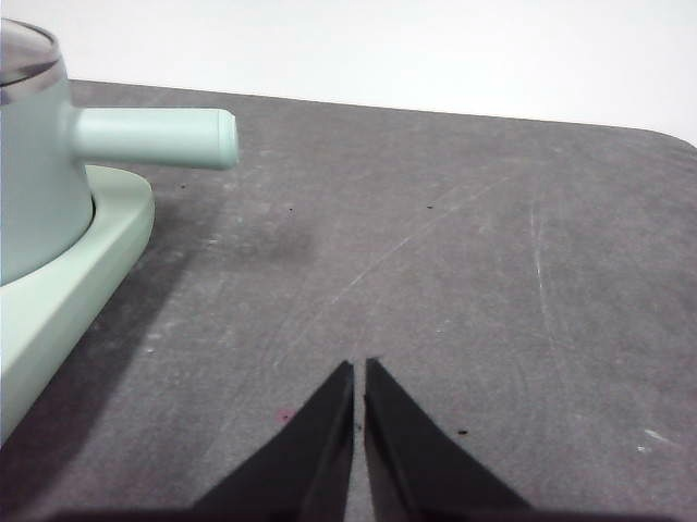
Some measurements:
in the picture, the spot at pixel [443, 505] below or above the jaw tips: below
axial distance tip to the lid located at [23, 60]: 137 millimetres
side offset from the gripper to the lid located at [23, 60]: 152 millimetres left
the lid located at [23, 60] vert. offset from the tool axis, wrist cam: 76 millimetres up
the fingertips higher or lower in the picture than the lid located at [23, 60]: lower
